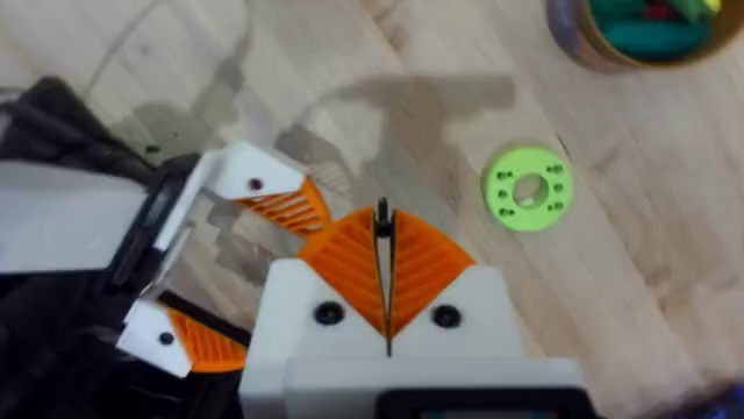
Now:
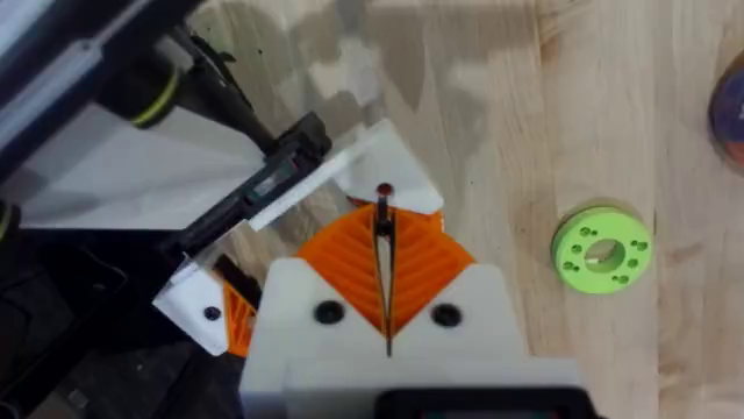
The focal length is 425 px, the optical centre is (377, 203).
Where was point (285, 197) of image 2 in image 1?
[173, 215]
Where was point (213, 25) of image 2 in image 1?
[133, 128]
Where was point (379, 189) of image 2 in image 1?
[249, 185]
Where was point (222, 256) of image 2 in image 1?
[165, 291]
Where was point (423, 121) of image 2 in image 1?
[326, 138]
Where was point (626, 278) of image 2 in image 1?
[560, 204]
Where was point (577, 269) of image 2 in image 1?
[512, 212]
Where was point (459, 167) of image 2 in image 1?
[372, 164]
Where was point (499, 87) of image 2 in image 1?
[373, 87]
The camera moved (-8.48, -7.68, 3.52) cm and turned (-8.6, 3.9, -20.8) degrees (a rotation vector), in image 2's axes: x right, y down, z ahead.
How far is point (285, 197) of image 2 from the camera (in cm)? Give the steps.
Match in image 1: (173, 215)
Lens distortion: small
Without the rotation = (173, 215) rotated by (8.6, -3.9, 20.8) degrees = (154, 68)
Disparity in x = 154 - 285 = -131 px
Pixels from centre = 154 - 377 = -223 px
Depth = (focal length * move right - pixels from centre * move ahead) / disparity = (425 * (-8.48) - (-223) * 3.52) / (-131) = (-3604 - (-784.96)) / (-131) = -2819.04 / (-131) = 21.5 cm
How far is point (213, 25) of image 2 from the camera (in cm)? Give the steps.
Match in image 1: (133, 128)
Lens distortion: small
Without the rotation = (133, 128) rotated by (8.6, -3.9, 20.8) degrees = (138, -41)
Disparity in x = 138 - 213 = -75 px
Pixels from centre = 138 - 377 = -239 px
Depth = (focal length * move right - pixels from centre * move ahead) / disparity = (425 * (-8.48) - (-239) * 3.52) / (-75) = (-3604 - (-841.28)) / (-75) = -2762.72 / (-75) = 36.8 cm
